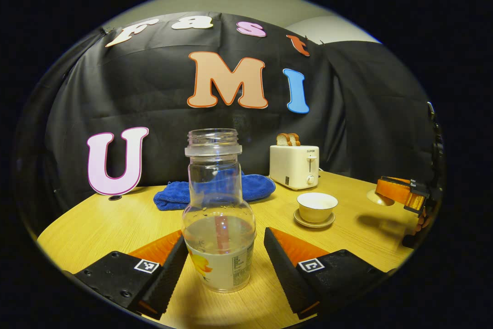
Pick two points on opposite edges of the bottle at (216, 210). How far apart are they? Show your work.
Actual size ~ 5.1 cm
Edges: (184, 210), (251, 210)
Apparent size = 251 - 184 = 67 px
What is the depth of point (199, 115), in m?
0.534
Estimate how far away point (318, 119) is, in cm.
65.8
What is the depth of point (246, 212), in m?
0.104
